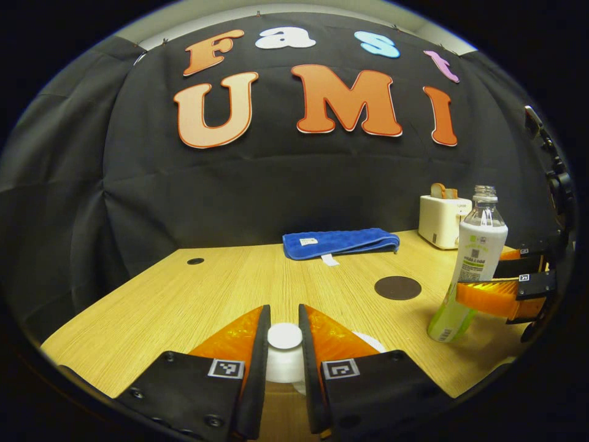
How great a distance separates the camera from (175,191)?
22.78 inches

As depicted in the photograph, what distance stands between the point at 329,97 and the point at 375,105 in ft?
0.532

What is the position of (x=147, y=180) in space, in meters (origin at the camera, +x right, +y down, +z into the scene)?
(-0.519, -0.168, 0.543)

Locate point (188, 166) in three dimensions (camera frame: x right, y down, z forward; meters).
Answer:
(-0.348, -0.210, 0.561)

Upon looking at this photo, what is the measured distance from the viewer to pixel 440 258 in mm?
428

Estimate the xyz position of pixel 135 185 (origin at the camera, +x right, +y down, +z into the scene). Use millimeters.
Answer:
(-577, -152, 533)

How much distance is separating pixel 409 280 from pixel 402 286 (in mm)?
31

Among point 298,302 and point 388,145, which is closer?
point 298,302

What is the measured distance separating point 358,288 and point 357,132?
0.532 metres

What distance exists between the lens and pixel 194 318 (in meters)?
0.263

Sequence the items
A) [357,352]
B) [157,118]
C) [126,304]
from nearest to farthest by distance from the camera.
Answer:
[357,352] < [126,304] < [157,118]

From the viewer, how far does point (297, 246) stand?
0.605 metres

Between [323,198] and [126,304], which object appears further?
[323,198]

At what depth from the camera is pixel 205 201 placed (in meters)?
0.609

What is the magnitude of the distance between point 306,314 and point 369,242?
472 millimetres

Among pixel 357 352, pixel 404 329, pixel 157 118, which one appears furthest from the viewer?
pixel 157 118

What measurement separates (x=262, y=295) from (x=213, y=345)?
0.963 feet

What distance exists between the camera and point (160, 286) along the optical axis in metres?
0.364

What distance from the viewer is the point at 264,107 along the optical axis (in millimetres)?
530

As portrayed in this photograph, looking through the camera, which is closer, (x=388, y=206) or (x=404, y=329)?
(x=404, y=329)

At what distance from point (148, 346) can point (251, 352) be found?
0.246 meters

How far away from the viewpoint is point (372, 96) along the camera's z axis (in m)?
0.512

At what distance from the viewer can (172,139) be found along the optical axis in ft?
1.719
